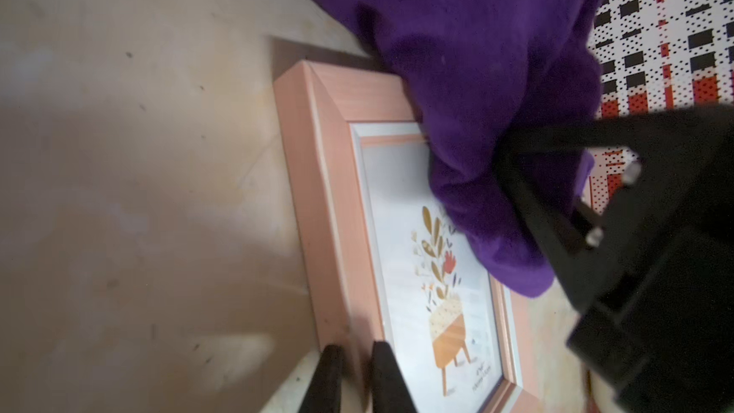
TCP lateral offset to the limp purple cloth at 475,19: Right: 40mm.
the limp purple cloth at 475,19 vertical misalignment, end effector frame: Up: 95mm.
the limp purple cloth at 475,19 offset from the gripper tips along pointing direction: 44mm.
